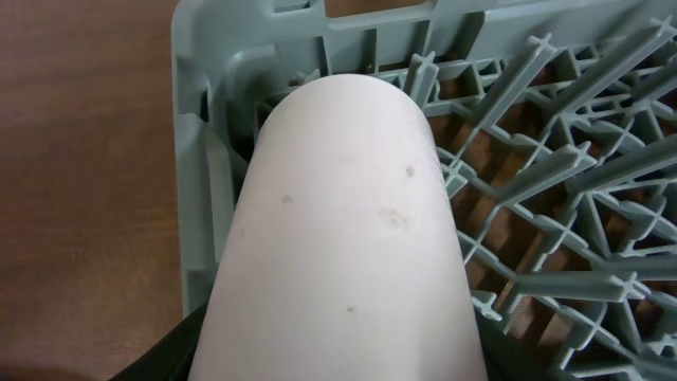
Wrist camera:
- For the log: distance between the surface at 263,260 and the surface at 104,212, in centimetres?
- The vector from the surface at 263,260 to the surface at 104,212 has a length of 23.1 cm.
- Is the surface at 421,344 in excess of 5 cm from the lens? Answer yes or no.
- yes
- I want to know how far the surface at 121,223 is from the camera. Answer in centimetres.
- The distance from the camera to the surface at 121,223 comes out to 24.4 cm.
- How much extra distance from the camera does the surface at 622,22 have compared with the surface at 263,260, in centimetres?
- Relative to the surface at 263,260, the surface at 622,22 is further back by 14.5 cm.
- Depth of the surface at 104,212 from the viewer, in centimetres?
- The distance between the lens and the surface at 104,212 is 24.7 cm.
